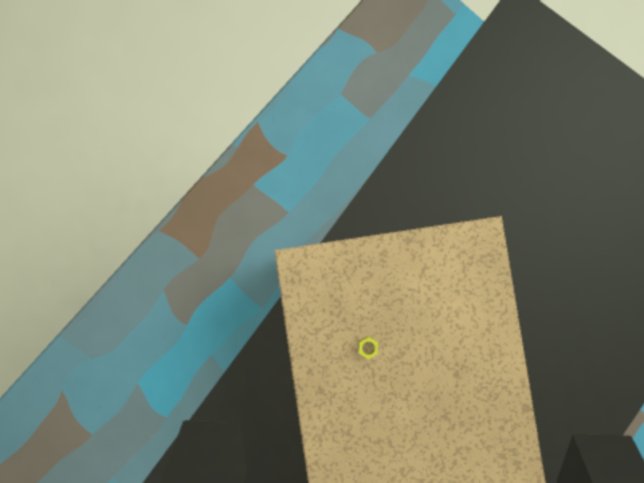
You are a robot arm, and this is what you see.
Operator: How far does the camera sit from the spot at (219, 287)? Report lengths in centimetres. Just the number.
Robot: 35.6
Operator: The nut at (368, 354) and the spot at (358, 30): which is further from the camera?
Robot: spot at (358, 30)
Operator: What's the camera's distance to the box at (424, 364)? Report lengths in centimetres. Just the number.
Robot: 27.5
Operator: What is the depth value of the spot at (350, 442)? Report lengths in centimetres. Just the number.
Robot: 27.3
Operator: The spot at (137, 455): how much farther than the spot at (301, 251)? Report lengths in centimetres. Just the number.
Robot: 7.3
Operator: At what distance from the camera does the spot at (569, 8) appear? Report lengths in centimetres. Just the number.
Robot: 100.2
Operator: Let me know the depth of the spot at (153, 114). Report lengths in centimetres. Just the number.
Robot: 100.0
